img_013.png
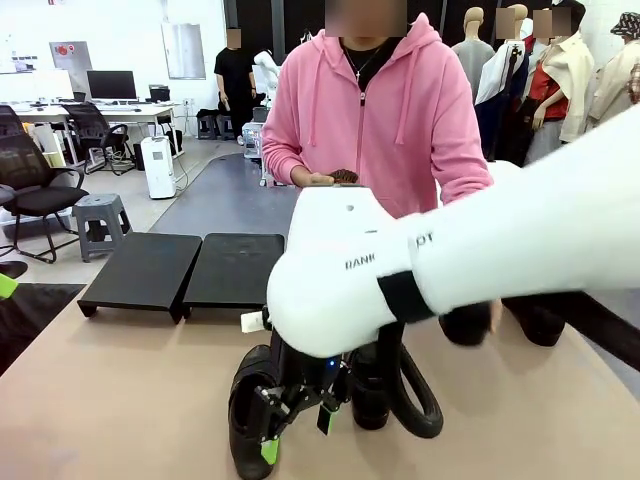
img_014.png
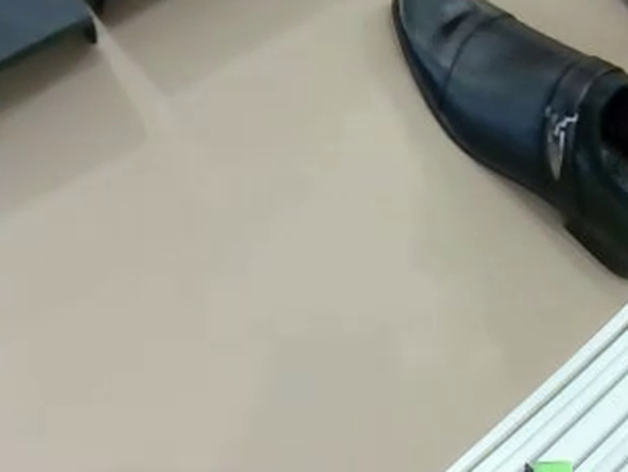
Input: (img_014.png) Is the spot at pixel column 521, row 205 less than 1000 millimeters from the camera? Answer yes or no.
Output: yes
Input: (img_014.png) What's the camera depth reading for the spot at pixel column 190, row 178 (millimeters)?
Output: ~481 millimeters
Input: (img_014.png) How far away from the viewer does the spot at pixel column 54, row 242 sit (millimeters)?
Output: ~455 millimeters
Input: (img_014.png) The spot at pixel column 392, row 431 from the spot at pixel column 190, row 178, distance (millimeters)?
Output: ~206 millimeters
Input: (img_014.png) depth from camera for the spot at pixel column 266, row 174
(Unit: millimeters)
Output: ~489 millimeters
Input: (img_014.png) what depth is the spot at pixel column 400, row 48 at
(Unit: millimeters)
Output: ~533 millimeters
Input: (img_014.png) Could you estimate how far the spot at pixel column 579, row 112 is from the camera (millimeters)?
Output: ~441 millimeters
